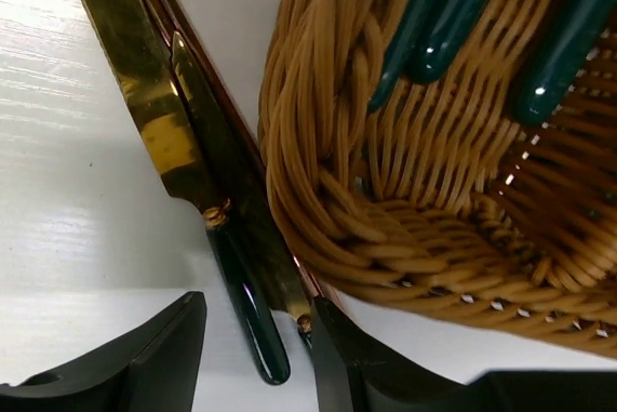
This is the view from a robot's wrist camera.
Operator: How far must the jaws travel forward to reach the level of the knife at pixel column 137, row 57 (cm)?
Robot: 3.1
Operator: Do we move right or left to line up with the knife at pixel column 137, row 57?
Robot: left
